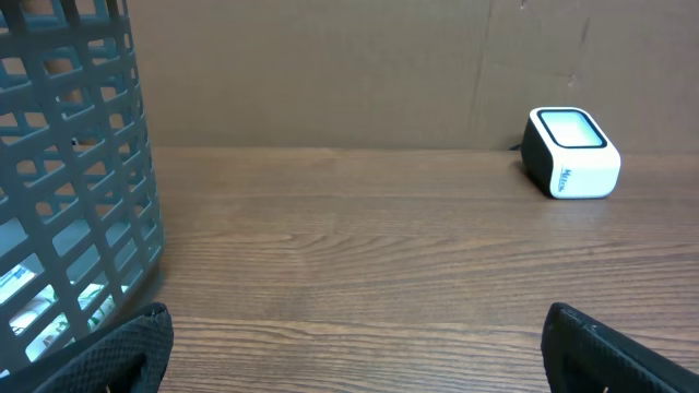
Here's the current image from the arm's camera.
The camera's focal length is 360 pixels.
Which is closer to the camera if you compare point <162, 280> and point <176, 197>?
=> point <162, 280>
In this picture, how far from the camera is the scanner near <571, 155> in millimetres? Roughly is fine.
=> 442 millimeters
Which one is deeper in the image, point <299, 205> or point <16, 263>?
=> point <299, 205>
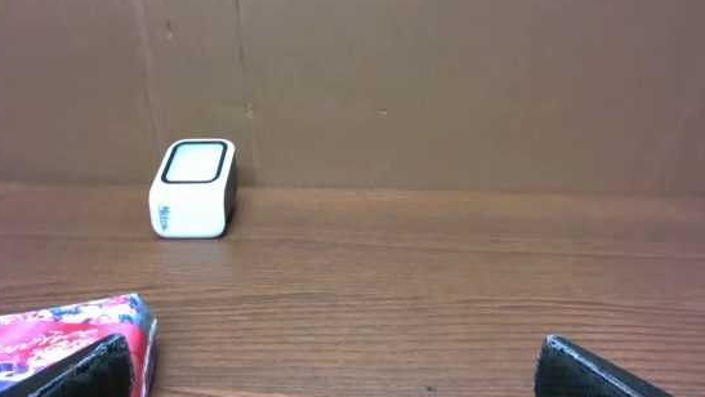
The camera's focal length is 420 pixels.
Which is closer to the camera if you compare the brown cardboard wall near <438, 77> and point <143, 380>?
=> point <143, 380>
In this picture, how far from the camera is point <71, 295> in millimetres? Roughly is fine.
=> 393 millimeters
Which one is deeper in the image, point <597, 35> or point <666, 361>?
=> point <597, 35>
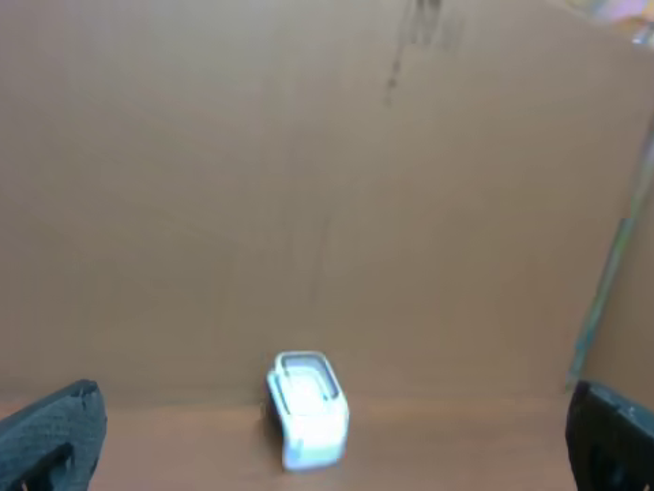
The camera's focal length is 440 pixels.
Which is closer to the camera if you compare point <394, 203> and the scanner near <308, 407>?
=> the scanner near <308, 407>
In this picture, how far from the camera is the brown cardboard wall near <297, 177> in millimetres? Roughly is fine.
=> 662 millimeters
